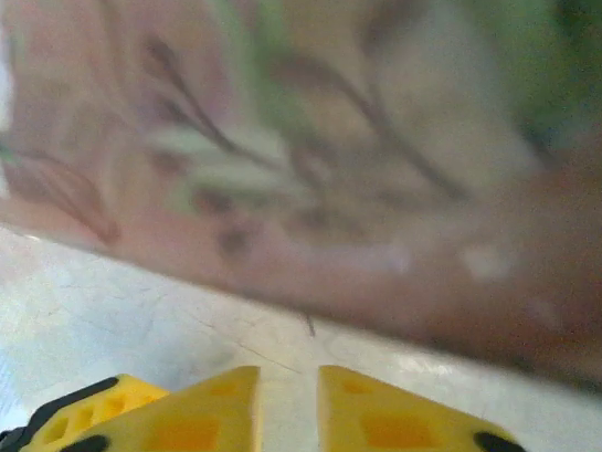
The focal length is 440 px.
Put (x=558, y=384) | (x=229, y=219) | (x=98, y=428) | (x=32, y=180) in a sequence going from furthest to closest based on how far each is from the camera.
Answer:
(x=32, y=180), (x=229, y=219), (x=558, y=384), (x=98, y=428)

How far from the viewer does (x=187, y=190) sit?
0.168 metres

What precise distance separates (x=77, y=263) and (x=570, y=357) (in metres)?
0.231

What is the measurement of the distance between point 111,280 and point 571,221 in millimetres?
202

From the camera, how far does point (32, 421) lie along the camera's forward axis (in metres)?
0.162

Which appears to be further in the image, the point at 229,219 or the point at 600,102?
the point at 229,219

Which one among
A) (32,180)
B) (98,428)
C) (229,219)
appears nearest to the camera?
(98,428)

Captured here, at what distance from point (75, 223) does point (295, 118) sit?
15.6cm

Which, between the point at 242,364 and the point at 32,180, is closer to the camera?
the point at 242,364

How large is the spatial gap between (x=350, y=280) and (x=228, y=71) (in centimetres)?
7.8

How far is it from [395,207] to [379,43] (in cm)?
4.3

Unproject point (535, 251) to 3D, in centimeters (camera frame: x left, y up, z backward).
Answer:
(-5.5, -0.6, -10.4)

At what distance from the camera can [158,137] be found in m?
0.169

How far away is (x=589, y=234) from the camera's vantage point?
0.097 meters

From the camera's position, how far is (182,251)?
18.0 cm

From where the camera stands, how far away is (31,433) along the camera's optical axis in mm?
157

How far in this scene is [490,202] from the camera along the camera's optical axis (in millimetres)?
107

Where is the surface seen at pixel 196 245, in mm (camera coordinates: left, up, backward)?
(42, -8, -174)

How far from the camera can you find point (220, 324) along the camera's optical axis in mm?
179

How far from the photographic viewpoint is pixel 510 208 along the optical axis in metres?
0.104

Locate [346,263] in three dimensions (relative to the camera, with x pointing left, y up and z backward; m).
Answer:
(-0.014, -0.012, -0.135)

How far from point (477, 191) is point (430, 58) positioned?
0.113ft
